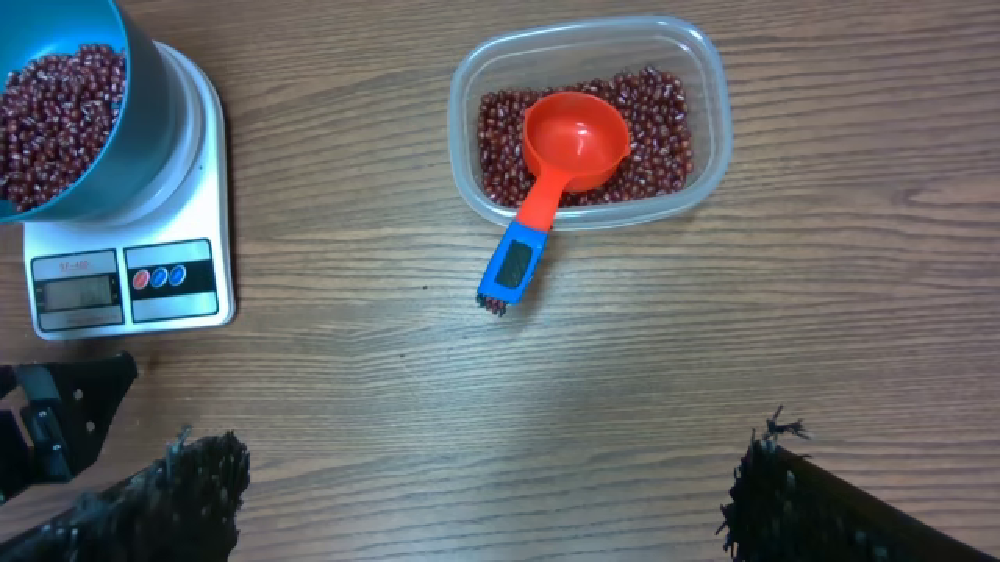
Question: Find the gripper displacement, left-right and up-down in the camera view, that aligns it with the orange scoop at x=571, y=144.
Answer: right 4.7 cm and up 1.3 cm

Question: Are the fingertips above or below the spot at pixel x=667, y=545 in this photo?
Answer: above

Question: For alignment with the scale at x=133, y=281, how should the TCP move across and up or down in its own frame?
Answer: left 26.6 cm and down 8.3 cm

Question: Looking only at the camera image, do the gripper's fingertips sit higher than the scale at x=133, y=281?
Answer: no

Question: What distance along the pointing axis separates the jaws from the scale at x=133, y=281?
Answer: 25.9 cm

